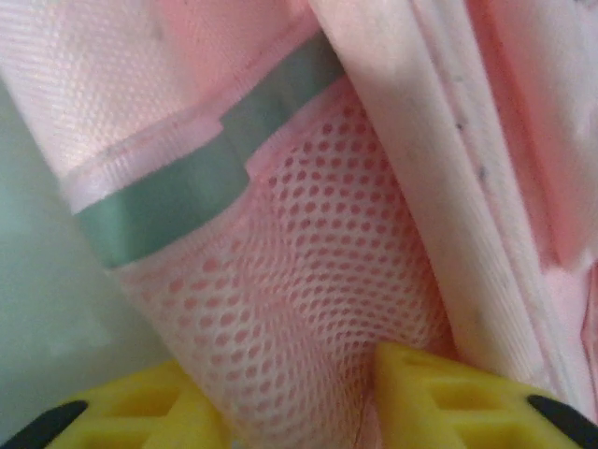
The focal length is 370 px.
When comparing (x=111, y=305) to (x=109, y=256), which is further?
(x=111, y=305)

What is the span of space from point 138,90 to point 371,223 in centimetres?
5.0

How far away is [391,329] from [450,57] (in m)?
0.058

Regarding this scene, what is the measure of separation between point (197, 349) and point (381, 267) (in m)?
0.042

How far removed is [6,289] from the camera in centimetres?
7.9

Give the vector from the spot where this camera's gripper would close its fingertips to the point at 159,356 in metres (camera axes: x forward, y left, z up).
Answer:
(0.002, 0.039, -0.001)

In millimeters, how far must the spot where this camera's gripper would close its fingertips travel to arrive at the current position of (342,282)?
26

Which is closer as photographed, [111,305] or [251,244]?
[251,244]

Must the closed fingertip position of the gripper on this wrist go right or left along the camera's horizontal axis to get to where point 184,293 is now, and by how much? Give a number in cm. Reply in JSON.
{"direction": "left", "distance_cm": 2.0}

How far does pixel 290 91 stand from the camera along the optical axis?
0.070 metres

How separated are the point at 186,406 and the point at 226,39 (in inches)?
2.55

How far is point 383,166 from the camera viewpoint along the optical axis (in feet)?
0.254

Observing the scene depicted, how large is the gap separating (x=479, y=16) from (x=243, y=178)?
6.8 centimetres

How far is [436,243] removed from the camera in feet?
0.233

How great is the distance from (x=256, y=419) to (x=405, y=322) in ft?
0.130

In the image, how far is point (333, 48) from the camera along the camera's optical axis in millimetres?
71

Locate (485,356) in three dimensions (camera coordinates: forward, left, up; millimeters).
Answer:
(74, -37, -27)

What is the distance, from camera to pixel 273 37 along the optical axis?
2.72 inches

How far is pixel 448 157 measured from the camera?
0.209 ft

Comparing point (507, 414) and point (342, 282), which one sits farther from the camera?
point (342, 282)

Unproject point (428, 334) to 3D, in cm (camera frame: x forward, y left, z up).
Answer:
(8.6, -3.0, -2.6)

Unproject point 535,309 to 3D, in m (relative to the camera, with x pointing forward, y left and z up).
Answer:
(0.071, -0.046, -0.017)

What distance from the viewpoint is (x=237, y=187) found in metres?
0.061

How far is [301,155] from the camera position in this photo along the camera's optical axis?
0.242 feet
